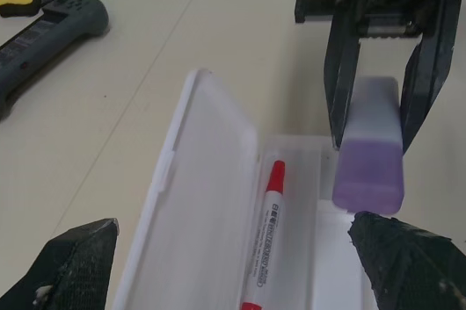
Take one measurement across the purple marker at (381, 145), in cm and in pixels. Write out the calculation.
True span ≈ 2.7 cm
Opposite edges: (341, 142), (403, 147)
Span in pixels = √((403 − 341)² + (147 − 142)²) = 62 px
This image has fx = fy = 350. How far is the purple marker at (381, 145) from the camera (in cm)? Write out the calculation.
Distance = focal length × true span / span in pixels = 350 × 2.7 / 62 = 15.2 cm
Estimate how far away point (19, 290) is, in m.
0.065
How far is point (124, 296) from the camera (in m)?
0.161
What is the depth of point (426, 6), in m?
0.159
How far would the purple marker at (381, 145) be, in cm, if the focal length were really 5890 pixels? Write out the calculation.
Distance = focal length × true span / span in pixels = 5890 × 2.7 / 62 = 256.5 cm
